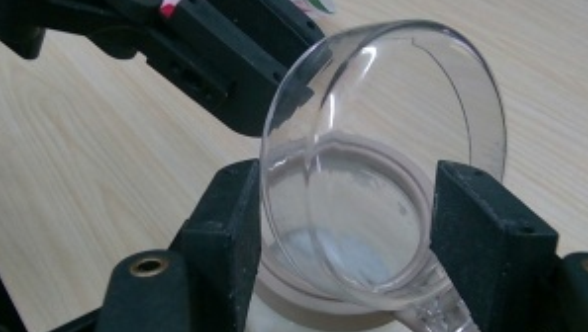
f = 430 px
Quick one: depth of the spot at pixel <484, 259>, in cm? Leave out the unit.
=> 7.7
What's the z-distance of the spot at pixel <82, 135> from the camera, in cm? Leave out the unit.
=> 30.4
I want to know how far the spot at pixel <38, 248> is from the spot at pixel <6, 255>. I need it in cm. Leave out the unit.
=> 1.6
